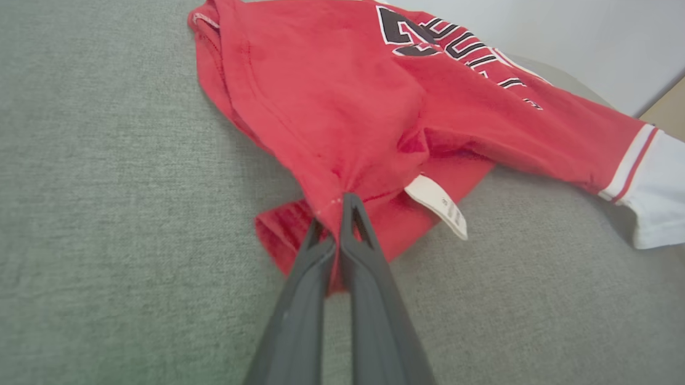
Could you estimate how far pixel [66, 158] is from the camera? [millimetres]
Looks like 117 mm.
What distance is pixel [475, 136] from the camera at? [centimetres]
The camera is 19.5 cm from pixel [475, 136].
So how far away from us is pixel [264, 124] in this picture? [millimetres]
Roughly 145 mm from the viewpoint.
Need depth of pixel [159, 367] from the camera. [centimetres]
I'd estimate 9.2 cm.
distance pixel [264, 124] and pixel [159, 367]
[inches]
4.2 in
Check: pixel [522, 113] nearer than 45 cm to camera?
yes
